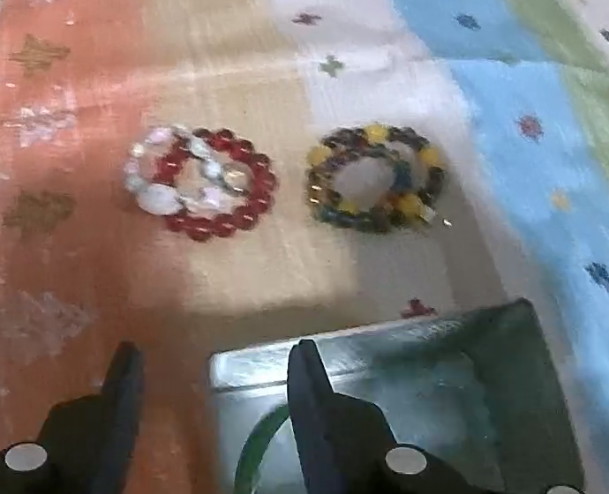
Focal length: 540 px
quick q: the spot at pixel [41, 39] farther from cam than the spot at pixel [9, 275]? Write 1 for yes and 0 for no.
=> 1
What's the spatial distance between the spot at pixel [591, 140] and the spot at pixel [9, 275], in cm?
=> 41.7
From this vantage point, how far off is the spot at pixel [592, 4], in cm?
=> 49.7
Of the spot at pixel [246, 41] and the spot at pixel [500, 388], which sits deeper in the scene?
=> spot at pixel [246, 41]
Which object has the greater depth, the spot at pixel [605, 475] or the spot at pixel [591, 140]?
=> spot at pixel [591, 140]
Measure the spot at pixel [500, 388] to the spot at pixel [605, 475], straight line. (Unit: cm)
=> 10.0
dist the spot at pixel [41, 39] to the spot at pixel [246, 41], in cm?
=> 14.9
